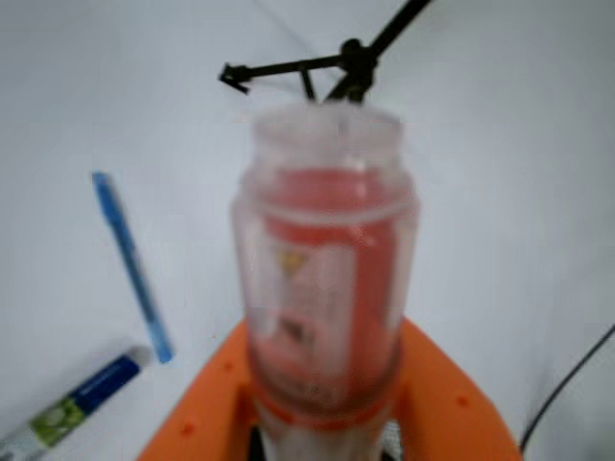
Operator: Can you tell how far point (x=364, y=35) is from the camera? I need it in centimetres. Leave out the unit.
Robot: 38.0
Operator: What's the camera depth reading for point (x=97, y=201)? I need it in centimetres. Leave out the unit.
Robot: 24.2
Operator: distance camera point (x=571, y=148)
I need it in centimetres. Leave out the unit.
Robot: 39.4
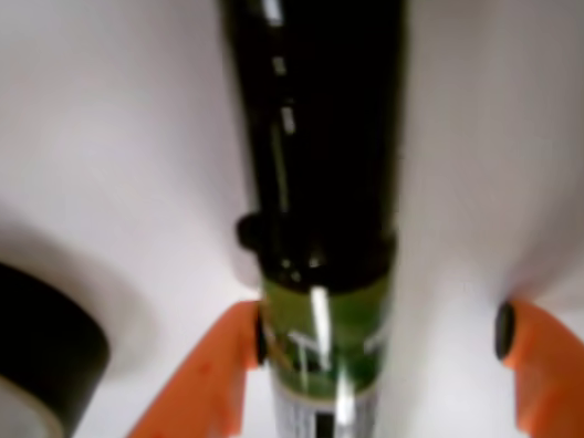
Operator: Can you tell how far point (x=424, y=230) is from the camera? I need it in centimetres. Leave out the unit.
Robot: 6.3
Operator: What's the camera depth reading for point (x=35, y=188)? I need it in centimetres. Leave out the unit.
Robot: 6.2
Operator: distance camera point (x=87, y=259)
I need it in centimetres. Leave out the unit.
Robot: 6.9
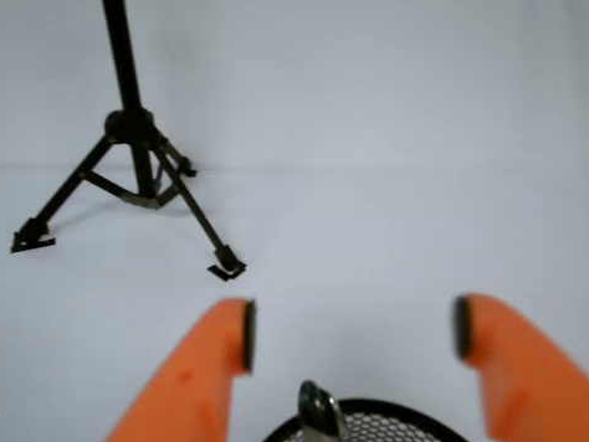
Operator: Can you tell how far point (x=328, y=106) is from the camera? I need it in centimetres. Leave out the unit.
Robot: 44.6
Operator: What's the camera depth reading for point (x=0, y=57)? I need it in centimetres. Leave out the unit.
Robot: 39.0
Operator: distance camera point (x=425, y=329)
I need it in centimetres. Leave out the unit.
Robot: 30.2
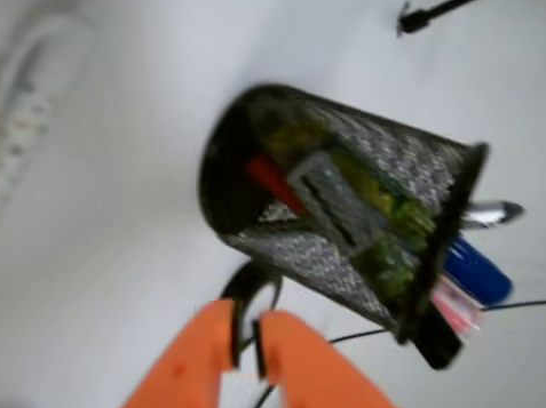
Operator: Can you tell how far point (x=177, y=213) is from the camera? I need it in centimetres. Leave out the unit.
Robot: 17.0
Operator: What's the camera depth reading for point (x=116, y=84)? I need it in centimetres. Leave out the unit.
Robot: 12.1
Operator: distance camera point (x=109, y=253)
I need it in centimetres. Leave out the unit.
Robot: 14.4
